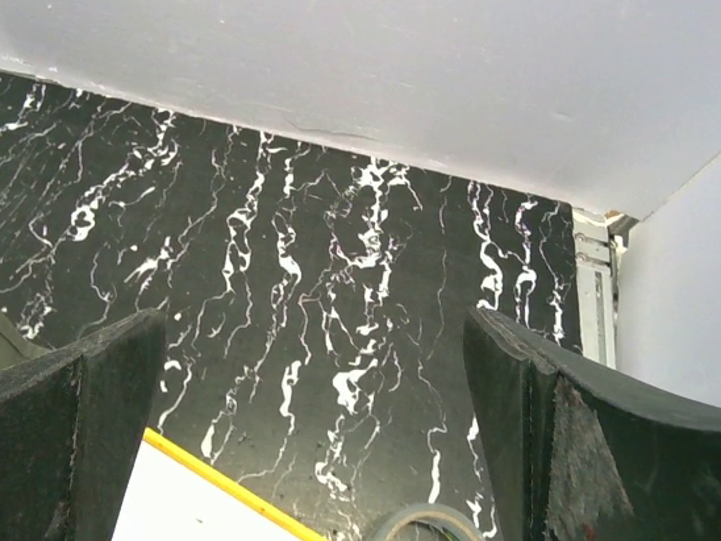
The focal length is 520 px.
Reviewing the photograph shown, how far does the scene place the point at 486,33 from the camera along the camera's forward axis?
19.44 inches

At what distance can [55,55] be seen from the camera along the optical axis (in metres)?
0.590

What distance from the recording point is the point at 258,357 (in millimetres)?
483

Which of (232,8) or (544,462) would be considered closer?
(544,462)

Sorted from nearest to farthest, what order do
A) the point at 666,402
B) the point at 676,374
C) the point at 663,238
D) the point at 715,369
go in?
the point at 666,402 → the point at 715,369 → the point at 676,374 → the point at 663,238

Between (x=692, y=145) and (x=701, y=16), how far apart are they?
14.6cm

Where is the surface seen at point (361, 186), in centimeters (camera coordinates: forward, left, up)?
(60.5, 0.0, 9.9)

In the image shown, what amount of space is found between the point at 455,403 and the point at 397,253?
0.554 feet

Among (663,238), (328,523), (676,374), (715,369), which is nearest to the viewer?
(328,523)

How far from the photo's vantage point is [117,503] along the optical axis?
0.115m

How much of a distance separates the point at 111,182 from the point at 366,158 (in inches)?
11.48

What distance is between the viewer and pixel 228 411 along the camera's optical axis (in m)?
0.454

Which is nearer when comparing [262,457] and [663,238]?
[262,457]

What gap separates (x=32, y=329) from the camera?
457mm

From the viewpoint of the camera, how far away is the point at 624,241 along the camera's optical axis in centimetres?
66.8

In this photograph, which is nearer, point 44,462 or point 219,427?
point 44,462

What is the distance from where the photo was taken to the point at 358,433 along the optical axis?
0.465m

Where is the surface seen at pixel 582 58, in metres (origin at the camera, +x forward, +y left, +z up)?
(0.497, -0.213, 0.204)

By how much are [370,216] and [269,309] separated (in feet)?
0.530

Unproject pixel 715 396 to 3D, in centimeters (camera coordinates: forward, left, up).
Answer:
(44.7, -30.1, -10.7)

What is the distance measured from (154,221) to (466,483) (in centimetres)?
39.7

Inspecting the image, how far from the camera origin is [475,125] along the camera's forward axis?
23.01 inches

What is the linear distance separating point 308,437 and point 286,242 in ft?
0.664
